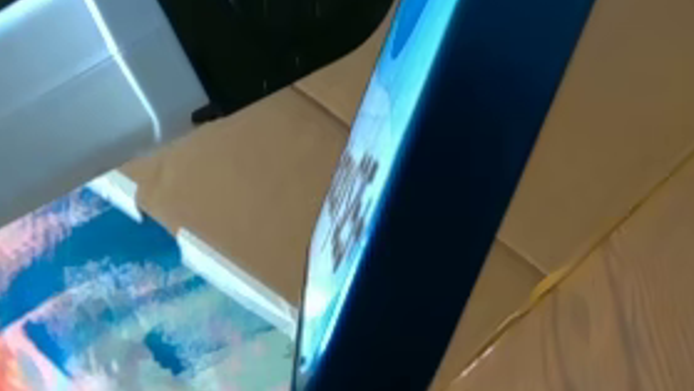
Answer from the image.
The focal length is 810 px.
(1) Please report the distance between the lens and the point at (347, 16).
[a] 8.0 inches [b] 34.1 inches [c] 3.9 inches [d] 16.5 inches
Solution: a
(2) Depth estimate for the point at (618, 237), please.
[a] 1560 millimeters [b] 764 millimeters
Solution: b
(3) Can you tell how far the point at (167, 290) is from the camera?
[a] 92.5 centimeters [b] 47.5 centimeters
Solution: a
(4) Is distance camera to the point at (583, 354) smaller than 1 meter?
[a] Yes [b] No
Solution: a
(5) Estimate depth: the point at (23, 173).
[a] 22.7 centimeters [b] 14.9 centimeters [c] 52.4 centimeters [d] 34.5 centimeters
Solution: a
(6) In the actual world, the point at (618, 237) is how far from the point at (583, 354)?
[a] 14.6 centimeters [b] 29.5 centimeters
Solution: a
